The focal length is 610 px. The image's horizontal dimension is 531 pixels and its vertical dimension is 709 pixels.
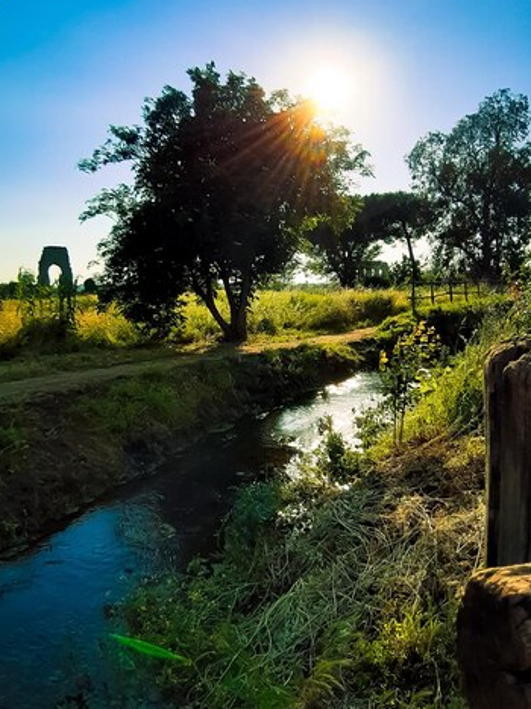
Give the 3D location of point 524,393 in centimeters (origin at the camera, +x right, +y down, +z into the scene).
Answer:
(58, 9, 140)

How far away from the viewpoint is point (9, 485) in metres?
7.14

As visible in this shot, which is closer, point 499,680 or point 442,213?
point 499,680

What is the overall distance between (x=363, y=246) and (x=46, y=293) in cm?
3360

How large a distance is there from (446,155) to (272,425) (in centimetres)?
3246

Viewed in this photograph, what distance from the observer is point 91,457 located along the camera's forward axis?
844cm

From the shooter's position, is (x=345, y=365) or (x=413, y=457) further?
(x=345, y=365)

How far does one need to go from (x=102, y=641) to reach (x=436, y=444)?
13.3 ft

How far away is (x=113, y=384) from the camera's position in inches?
404

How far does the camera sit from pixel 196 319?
1926cm

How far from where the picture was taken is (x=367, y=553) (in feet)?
15.9

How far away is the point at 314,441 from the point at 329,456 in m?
2.37

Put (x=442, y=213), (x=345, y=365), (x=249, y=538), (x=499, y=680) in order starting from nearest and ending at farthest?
(x=499, y=680) → (x=249, y=538) → (x=345, y=365) → (x=442, y=213)

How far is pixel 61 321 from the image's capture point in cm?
1574

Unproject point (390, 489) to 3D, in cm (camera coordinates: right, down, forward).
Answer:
(118, 127, 590)

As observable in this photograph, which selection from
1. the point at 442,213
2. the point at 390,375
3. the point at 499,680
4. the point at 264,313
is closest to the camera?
the point at 499,680

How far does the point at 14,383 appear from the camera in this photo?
10.2 m

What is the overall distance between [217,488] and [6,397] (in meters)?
3.43

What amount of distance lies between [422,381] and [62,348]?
9.31 meters

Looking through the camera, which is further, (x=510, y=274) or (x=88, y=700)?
(x=510, y=274)

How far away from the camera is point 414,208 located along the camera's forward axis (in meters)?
41.0

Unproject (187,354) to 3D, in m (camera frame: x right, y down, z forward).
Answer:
(-1.88, -0.01, 14.71)

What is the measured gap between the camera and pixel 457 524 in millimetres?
4712
